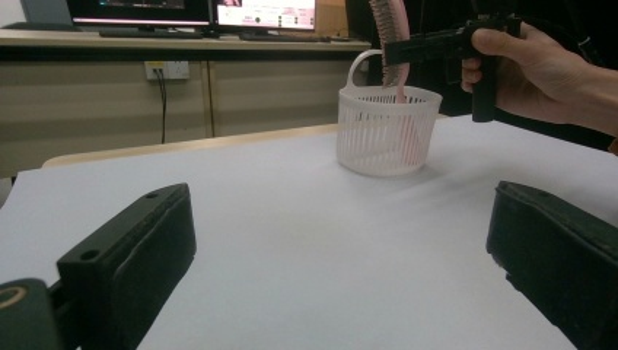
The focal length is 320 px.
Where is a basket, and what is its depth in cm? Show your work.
Location: (385, 129)
Edge pixels: (339, 103), (431, 128)
Size in pixels = √((431 - 339)² + (128 - 103)²) = 95 px
Real size ≈ 11.6 cm
Distance from the camera = focal length × real size / size in pixels = 320 × 11.6 / 95 = 39.1 cm
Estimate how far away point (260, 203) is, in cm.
32.8
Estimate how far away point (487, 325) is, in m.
0.21
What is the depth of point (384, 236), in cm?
28.9
